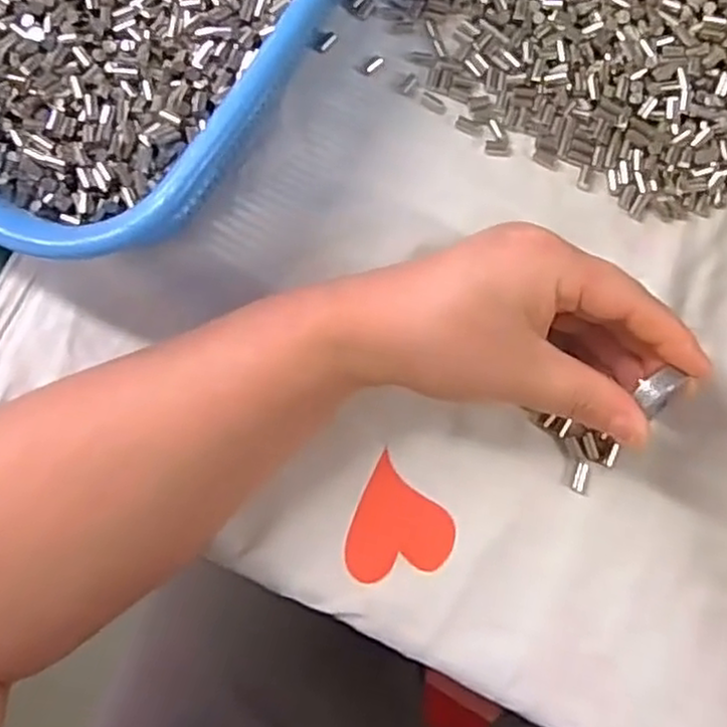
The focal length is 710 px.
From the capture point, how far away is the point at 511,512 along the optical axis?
1.012ft

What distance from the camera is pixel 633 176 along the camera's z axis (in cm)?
31.3

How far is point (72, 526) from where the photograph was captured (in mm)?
261

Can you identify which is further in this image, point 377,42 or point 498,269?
point 377,42

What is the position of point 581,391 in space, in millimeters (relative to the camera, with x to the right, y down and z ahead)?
(78, 8, 255)

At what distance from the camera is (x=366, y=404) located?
12.28 inches

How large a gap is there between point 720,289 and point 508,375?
0.417ft

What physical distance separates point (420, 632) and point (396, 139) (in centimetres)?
21.0

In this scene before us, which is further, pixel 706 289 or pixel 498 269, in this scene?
pixel 706 289

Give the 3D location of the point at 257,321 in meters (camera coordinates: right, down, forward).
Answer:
(-0.037, -0.018, 0.261)

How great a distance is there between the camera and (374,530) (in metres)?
0.31

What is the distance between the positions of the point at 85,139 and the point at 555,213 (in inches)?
8.38

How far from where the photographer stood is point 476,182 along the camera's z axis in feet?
1.05

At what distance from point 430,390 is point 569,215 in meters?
0.12

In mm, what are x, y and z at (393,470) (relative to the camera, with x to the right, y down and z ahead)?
(14, 41, 314)

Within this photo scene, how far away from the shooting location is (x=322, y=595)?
31.3 centimetres

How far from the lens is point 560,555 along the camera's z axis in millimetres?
306

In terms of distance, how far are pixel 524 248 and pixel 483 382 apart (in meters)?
0.05

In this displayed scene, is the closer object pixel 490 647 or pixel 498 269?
pixel 498 269

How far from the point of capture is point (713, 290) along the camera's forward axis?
1.019ft

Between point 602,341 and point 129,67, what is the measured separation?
0.24 meters
